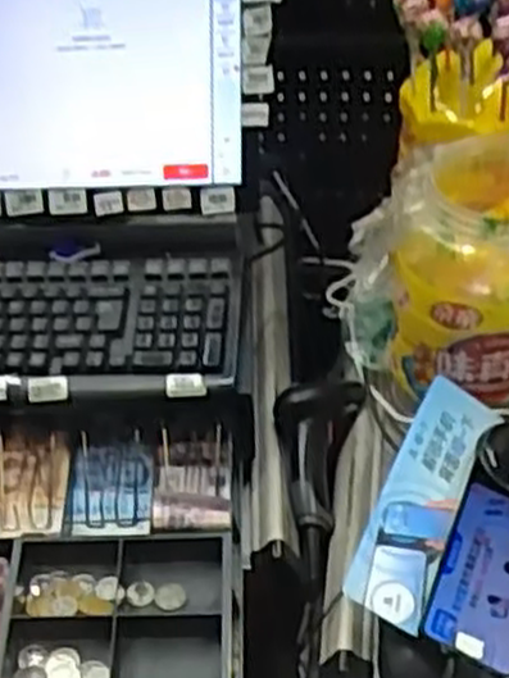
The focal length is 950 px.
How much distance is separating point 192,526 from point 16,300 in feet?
0.85

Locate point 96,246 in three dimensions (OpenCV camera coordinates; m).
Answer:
(-0.143, -0.080, 0.882)

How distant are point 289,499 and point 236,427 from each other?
7.7cm

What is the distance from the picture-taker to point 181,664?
66.5 centimetres

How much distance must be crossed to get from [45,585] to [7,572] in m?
0.03

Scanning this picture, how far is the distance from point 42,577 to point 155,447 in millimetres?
158

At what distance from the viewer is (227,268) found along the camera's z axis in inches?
33.64

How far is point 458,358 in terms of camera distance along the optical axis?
2.623ft

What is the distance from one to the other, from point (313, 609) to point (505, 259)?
0.32 metres

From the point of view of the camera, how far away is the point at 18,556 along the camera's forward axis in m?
0.73

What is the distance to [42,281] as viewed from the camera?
2.828ft

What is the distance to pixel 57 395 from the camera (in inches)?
30.85

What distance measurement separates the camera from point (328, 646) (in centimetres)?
71.6

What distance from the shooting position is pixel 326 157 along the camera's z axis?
49.60 inches

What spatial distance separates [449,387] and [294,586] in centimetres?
21.0

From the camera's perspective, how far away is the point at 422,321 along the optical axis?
2.649 ft

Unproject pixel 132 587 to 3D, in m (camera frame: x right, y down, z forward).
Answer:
(-0.094, 0.192, 0.716)

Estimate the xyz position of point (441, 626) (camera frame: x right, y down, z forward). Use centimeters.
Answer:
(13.2, 20.1, 65.5)
